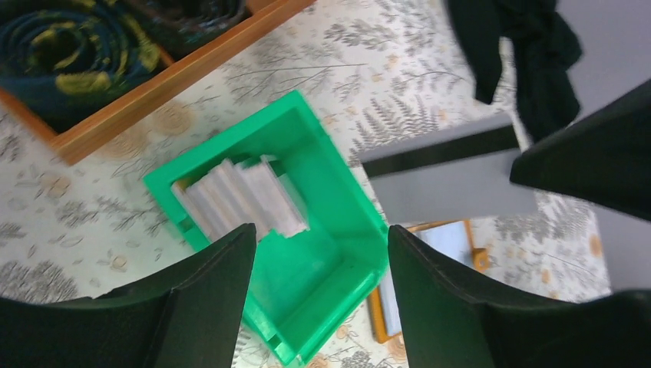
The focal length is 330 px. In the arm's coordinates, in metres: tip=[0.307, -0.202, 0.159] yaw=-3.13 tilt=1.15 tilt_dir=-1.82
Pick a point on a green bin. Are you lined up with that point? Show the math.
Green bin: pixel (338, 157)
Going straight down, the gripper lands at: (233, 241)
Offset right in the image ≈ 0.052 m
Offset up in the image ≈ 0.059 m
Image right, in the arm's axes = (cos(yaw), sin(yaw)) = (cos(-3.13), sin(-3.13)) = (-1.000, -0.012)
Image up, in the arm's axes = (-sin(yaw), cos(yaw)) = (0.012, -1.000)
Move = offset right × image right + offset up × image up = 0.052 × (-1.000, -0.012) + 0.059 × (0.012, -1.000) = (-0.051, -0.060) m
Goal = tip + move = (0.307, -0.202) + (-0.051, -0.060) = (0.256, -0.262) m
Distance to move = √((-0.051)² + (-0.060)²) = 0.079 m
Lined up (within 0.02 m)? 0.079 ≥ 0.02, so no
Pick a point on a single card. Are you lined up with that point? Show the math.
Single card: pixel (449, 179)
Going straight down, the gripper lands at: (233, 241)
Offset right in the image ≈ 0.061 m
Offset up in the image ≈ 0.026 m
Image right, in the arm's axes = (cos(yaw), sin(yaw)) = (cos(-3.13), sin(-3.13)) = (-1.000, -0.012)
Image up, in the arm's axes = (-sin(yaw), cos(yaw)) = (0.012, -1.000)
Move = offset right × image right + offset up × image up = 0.061 × (-1.000, -0.012) + 0.026 × (0.012, -1.000) = (-0.061, -0.027) m
Goal = tip + move = (0.307, -0.202) + (-0.061, -0.027) = (0.246, -0.229) m
Distance to move = √((-0.061)² + (-0.027)²) = 0.067 m
Lined up (within 0.02 m)? 0.067 ≥ 0.02, so no
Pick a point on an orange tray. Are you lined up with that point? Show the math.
Orange tray: pixel (153, 87)
Going straight down, the gripper lands at: (233, 241)
Offset right in the image ≈ -0.073 m
Offset up in the image ≈ 0.096 m
Image right, in the arm's axes = (cos(yaw), sin(yaw)) = (cos(-3.13), sin(-3.13)) = (-1.000, -0.012)
Image up, in the arm's axes = (-sin(yaw), cos(yaw)) = (0.012, -1.000)
Move = offset right × image right + offset up × image up = -0.073 × (-1.000, -0.012) + 0.096 × (0.012, -1.000) = (0.074, -0.095) m
Goal = tip + move = (0.307, -0.202) + (0.074, -0.095) = (0.381, -0.297) m
Distance to move = √(0.074² + (-0.095)²) = 0.120 m
Lined up (within 0.02 m)? 0.120 ≥ 0.02, so no
